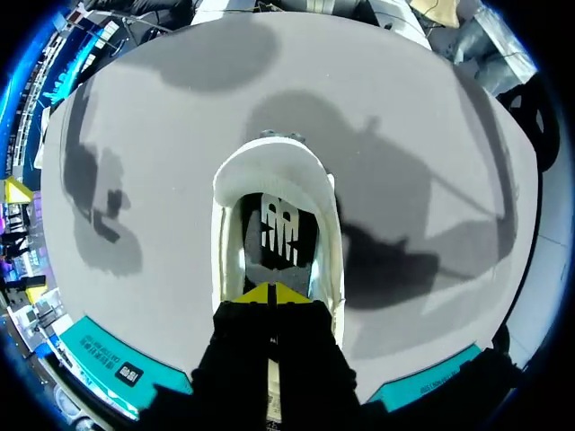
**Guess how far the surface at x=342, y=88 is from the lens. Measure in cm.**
16.3

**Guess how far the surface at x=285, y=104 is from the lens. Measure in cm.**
17.0

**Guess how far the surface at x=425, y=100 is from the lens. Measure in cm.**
15.5

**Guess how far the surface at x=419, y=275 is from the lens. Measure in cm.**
18.9

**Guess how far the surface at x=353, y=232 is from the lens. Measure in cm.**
18.5

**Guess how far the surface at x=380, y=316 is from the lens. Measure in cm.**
20.0

